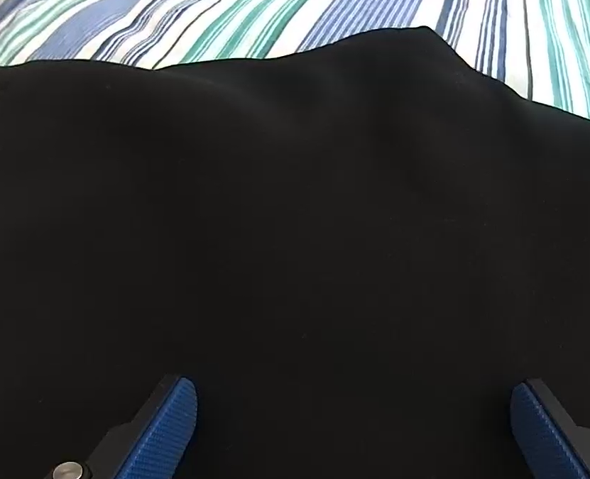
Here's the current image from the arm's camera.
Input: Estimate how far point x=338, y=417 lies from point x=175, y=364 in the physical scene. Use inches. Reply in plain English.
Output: The real-world distance between point x=175, y=364 and point x=338, y=417 is approximately 1.9 in.
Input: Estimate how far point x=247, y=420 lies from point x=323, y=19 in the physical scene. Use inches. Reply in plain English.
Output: The real-world distance between point x=323, y=19 and point x=247, y=420 is approximately 8.7 in.
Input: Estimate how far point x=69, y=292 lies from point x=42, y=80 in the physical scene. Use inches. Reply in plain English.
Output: The real-world distance between point x=42, y=80 and point x=69, y=292 is approximately 4.3 in.
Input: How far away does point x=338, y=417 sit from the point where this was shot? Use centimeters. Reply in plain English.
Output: Seen from the camera, point x=338, y=417 lies at a depth of 10.5 cm.
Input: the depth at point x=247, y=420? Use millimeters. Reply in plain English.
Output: The range from the camera to point x=247, y=420 is 106 mm.
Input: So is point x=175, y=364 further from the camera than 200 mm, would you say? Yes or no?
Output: No
